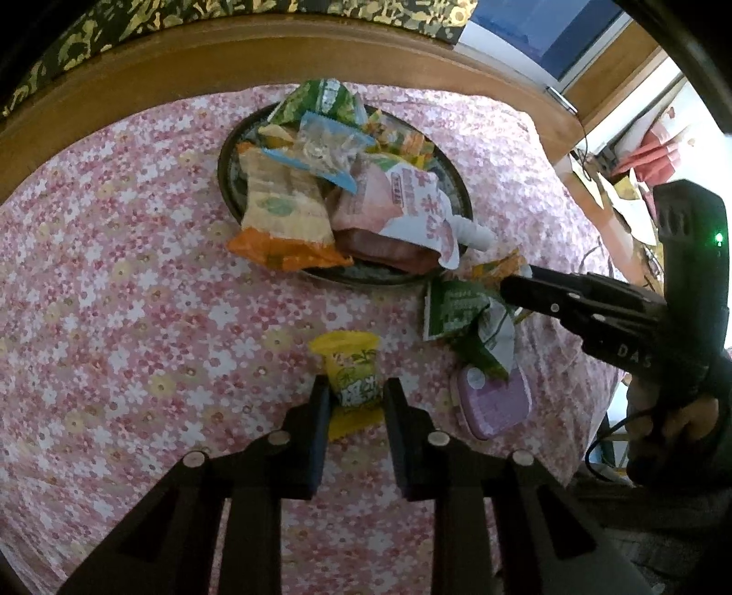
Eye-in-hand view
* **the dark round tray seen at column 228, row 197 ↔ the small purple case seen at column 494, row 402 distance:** 7.2 inches.
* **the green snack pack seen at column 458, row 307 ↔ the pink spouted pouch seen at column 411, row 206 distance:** 2.2 inches.
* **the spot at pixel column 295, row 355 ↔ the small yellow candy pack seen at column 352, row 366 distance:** 1.2 inches.
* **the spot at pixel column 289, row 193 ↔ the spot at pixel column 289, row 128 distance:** 2.8 inches.
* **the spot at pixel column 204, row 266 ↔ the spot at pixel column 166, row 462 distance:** 3.9 inches.
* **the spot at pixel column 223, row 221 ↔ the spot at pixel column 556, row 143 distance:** 29.8 inches.
